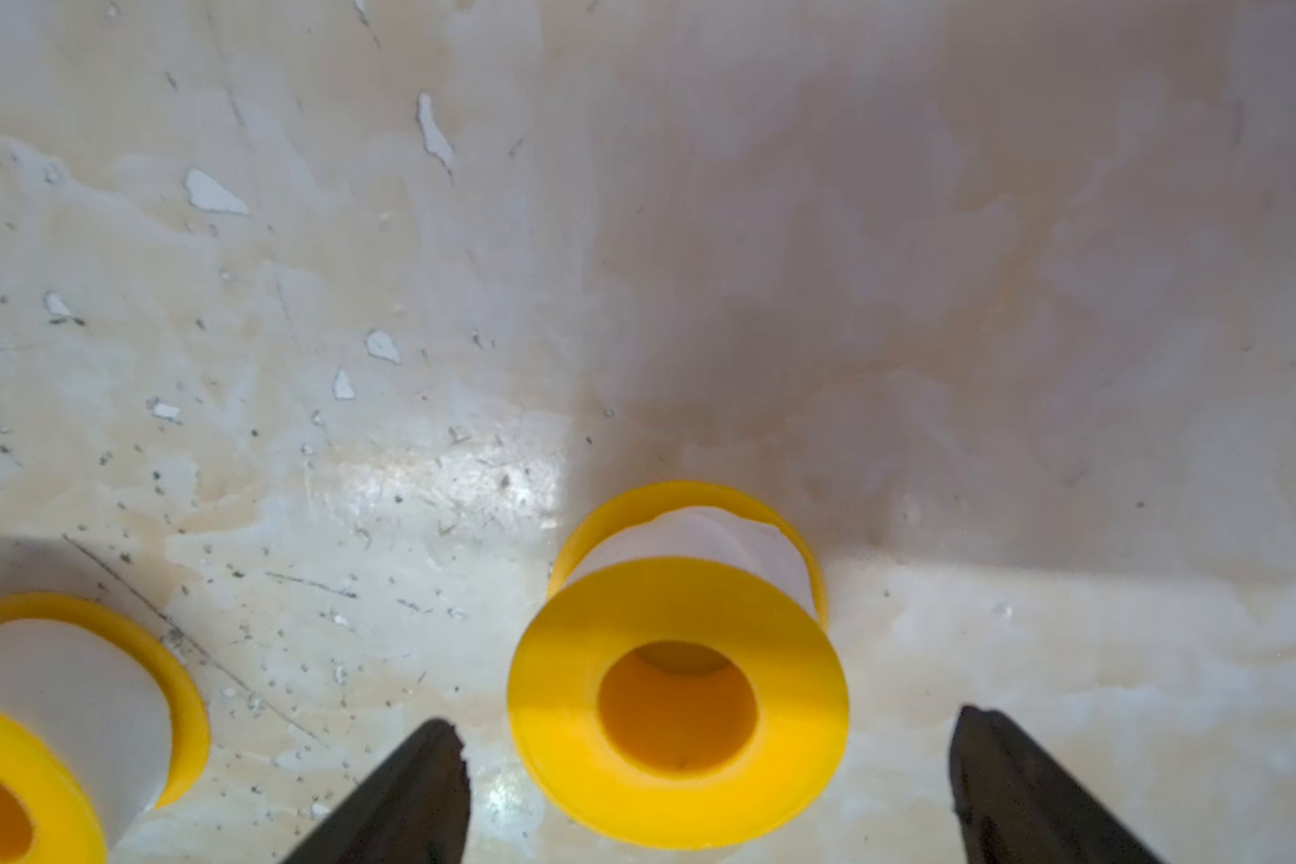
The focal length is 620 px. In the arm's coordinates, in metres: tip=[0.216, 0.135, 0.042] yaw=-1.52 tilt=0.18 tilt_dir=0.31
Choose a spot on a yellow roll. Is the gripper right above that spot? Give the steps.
Yellow roll: at (680, 691)
Going straight down, the gripper lands at: (724, 607)
Error right in the image ≈ -0.008 m
Error up in the image ≈ -0.010 m
Image right, in the arm's axes = (cos(yaw), sin(yaw)) = (cos(-1.52), sin(-1.52)) = (0.051, -0.999)
Image up, in the arm's axes = (-sin(yaw), cos(yaw)) = (0.999, 0.051)
Move = error right * image right + error up * image up = -0.008 * (0.051, -0.999) + (-0.010) * (0.999, 0.051) = (-0.010, 0.007) m
New position = tip + move = (0.216, 0.135) + (-0.010, 0.007) = (0.206, 0.142) m
Distance to move = sqrt((-0.010)^2 + 0.007^2) = 0.012 m
Lined up (within 0.02 m)? 0.012 < 0.02, so yes
